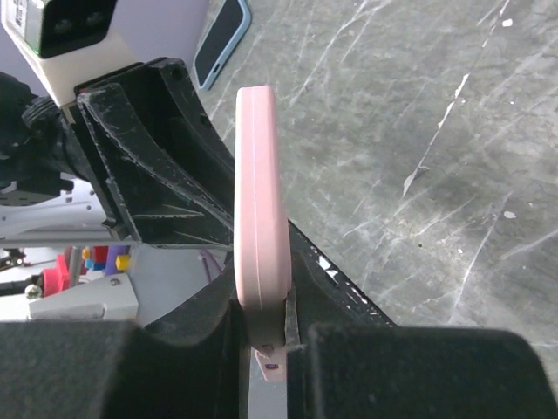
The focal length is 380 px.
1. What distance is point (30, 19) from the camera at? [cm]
It's about 18.2 centimetres away.
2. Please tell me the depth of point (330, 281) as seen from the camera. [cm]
Roughly 40.3 centimetres.
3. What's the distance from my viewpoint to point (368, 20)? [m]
About 0.375 metres.
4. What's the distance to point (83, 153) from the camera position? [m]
I'd say 0.216 metres.
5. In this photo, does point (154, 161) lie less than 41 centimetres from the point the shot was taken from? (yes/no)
yes
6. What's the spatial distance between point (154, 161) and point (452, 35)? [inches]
Just about 10.3 inches.
